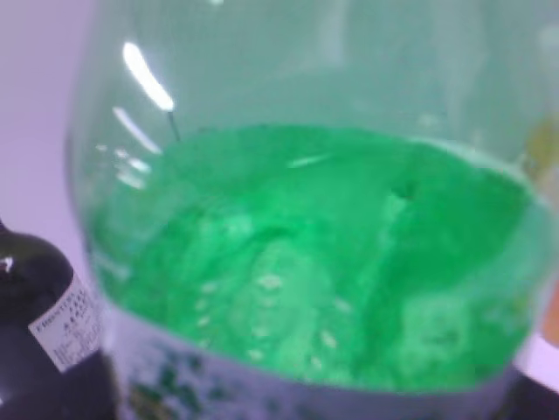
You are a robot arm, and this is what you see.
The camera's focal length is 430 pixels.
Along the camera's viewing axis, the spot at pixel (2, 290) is 18.7 centimetres out.
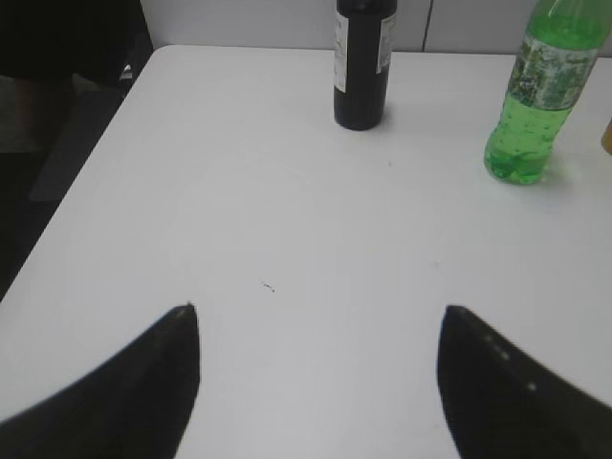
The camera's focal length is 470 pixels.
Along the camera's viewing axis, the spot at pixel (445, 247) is 41.8 centimetres out.
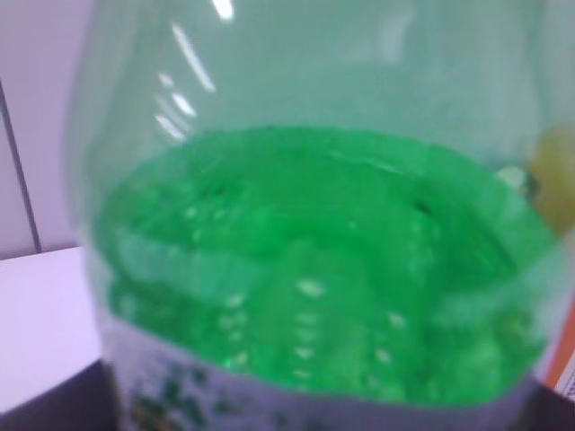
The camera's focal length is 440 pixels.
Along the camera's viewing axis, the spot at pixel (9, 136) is 25.3 centimetres out.
